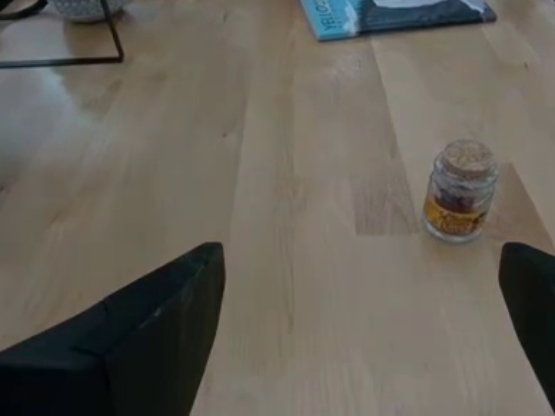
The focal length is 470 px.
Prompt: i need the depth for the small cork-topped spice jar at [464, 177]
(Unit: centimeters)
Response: approx. 27.1 cm

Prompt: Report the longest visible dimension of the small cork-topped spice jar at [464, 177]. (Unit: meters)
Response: approx. 0.065 m

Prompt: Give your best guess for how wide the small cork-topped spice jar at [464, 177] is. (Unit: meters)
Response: approx. 0.037 m

